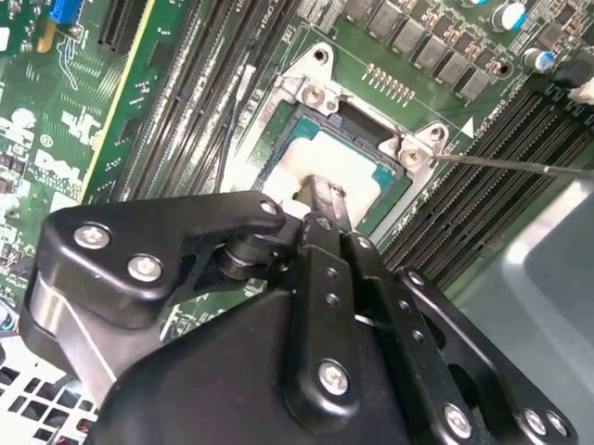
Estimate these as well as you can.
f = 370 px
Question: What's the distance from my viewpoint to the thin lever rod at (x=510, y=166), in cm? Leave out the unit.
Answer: 11.7

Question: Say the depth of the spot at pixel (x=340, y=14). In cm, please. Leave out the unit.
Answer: 13.2

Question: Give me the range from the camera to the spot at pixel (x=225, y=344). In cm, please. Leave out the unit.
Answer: 6.6

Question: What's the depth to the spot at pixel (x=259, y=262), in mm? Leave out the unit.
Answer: 111

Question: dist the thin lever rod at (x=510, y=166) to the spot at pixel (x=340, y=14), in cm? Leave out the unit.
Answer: 7.9

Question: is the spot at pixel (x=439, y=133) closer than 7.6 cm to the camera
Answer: nope

